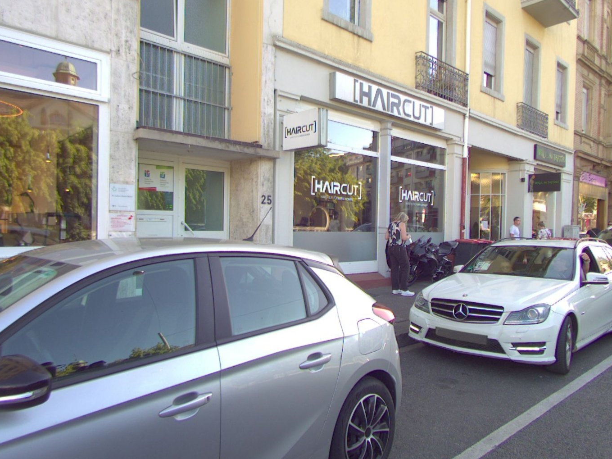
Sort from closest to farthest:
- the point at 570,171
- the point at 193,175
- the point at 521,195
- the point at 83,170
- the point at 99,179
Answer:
1. the point at 99,179
2. the point at 83,170
3. the point at 193,175
4. the point at 521,195
5. the point at 570,171

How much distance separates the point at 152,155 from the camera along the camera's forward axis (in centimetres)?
720

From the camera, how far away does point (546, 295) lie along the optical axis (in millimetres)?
4965

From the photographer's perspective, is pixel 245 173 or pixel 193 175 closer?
pixel 245 173

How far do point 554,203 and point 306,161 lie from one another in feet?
33.7

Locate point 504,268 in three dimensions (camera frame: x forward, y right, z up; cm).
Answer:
(692, 299, -57)

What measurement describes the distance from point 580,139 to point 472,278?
16.7 meters

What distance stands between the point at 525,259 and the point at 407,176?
880cm

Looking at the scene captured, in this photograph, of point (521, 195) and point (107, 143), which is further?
point (521, 195)

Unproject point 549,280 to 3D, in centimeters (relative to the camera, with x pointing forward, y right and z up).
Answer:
(539, 285, -57)

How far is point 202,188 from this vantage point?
9077 millimetres

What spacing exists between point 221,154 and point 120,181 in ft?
7.14

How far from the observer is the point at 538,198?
63.5ft

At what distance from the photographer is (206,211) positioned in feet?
29.4

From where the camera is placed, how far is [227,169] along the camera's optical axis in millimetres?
8212

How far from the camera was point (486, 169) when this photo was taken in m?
15.6

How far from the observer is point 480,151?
1567cm

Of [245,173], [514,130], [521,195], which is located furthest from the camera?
[521,195]

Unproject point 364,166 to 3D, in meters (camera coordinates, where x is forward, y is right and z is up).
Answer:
(10.33, 1.34, 1.40)

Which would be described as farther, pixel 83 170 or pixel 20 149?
pixel 20 149

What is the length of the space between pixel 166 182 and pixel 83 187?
4.18 ft

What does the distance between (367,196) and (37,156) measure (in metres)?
7.21

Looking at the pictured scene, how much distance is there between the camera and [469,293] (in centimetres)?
521
